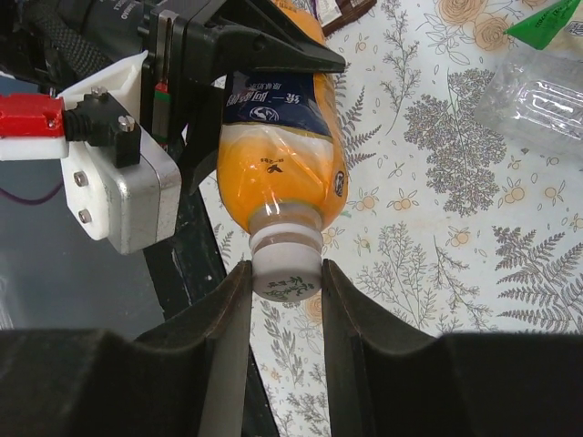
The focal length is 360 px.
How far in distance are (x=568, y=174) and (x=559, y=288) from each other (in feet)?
0.32

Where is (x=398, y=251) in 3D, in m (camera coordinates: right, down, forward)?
(0.107, 0.029, 0.360)

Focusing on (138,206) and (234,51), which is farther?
(234,51)

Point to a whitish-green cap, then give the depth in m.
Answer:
(285, 268), 0.132 m

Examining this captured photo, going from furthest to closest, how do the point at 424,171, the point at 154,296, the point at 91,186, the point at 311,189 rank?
1. the point at 154,296
2. the point at 424,171
3. the point at 311,189
4. the point at 91,186

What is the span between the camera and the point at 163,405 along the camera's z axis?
0.154 feet

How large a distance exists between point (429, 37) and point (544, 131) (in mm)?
139

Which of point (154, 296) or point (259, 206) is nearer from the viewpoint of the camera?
point (259, 206)

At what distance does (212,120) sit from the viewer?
0.674 ft

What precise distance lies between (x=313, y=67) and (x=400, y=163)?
7.02 inches

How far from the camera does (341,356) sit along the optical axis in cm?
7.8

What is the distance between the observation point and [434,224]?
344 mm

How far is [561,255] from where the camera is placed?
304mm

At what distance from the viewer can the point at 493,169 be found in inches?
12.57

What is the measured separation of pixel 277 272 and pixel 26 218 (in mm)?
663

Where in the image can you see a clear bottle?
(537, 100)

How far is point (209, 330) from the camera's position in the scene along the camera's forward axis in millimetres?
78

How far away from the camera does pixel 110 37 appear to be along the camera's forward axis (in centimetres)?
16.5

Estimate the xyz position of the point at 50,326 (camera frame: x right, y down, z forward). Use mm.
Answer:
(-419, 181, 615)
